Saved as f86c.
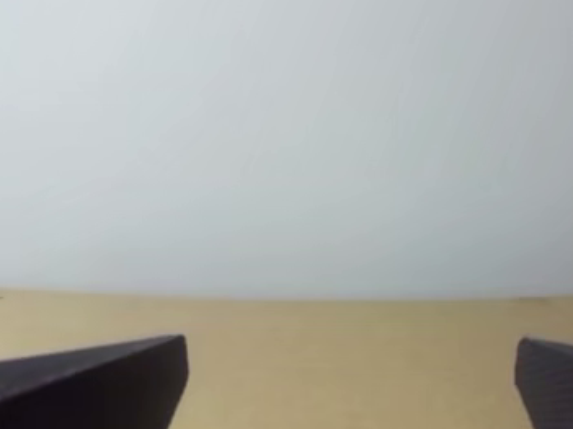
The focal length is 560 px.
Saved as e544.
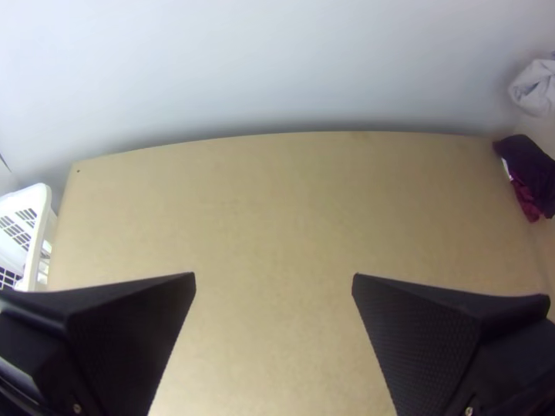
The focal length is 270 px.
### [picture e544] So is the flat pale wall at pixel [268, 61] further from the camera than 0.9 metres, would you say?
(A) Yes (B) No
B

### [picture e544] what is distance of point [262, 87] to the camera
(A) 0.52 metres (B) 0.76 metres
A

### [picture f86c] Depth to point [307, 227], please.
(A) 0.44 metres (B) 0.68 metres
B

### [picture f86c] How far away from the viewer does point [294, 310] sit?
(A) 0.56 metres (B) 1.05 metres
A

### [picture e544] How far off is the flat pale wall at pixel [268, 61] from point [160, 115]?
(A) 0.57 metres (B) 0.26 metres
B

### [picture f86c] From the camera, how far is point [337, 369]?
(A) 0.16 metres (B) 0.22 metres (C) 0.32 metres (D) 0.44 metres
D

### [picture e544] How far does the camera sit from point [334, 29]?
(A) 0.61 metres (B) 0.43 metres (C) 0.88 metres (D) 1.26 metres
B

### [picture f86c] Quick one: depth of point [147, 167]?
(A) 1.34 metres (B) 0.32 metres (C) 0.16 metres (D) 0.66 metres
D

